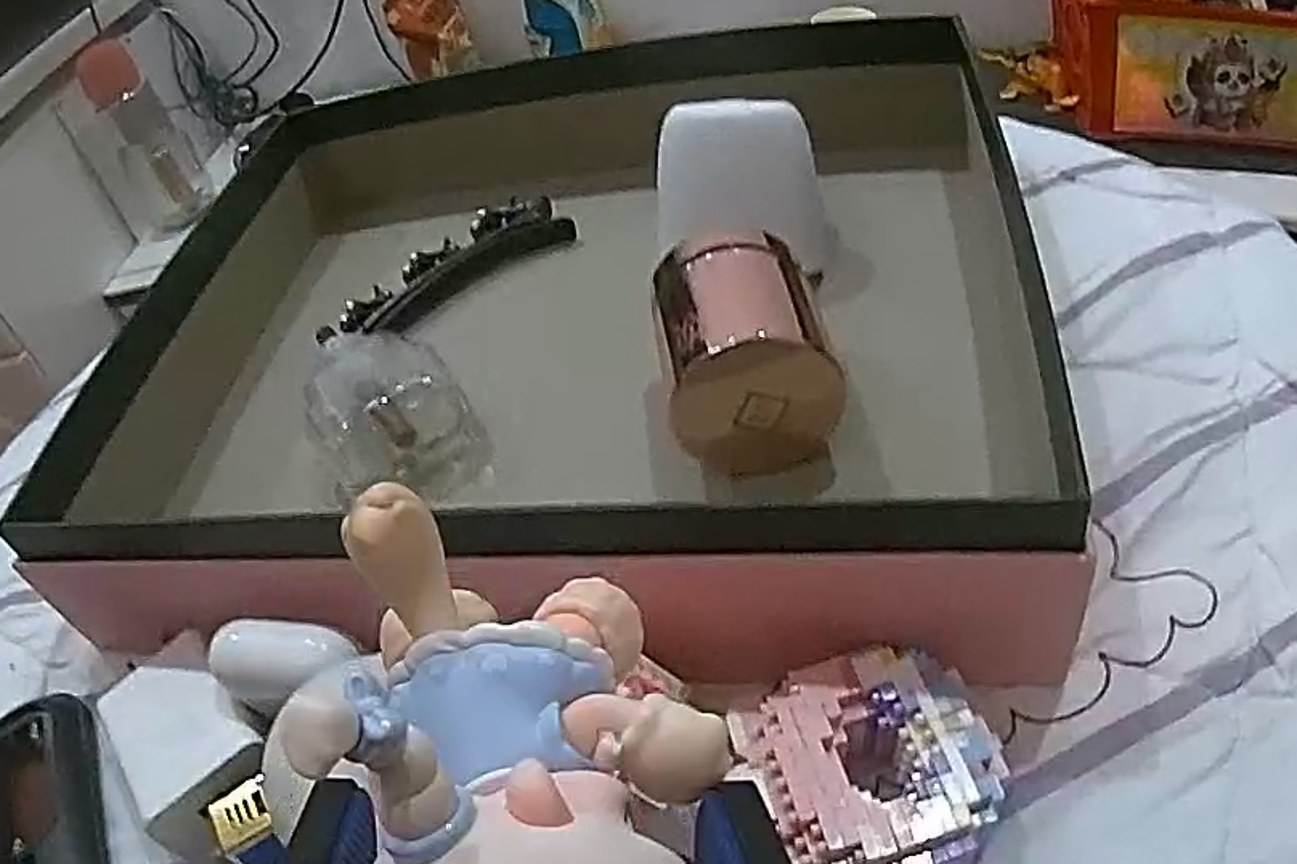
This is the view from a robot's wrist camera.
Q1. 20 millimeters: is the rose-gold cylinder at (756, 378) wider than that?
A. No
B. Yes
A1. B.

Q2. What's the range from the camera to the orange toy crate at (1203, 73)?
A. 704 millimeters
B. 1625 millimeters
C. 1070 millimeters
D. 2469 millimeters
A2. A.

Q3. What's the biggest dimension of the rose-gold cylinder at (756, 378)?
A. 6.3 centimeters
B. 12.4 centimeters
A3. A.

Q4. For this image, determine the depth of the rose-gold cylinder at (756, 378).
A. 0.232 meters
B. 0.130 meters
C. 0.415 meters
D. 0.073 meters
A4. A.

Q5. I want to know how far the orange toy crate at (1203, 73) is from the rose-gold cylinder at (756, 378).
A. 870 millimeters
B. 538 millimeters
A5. A.

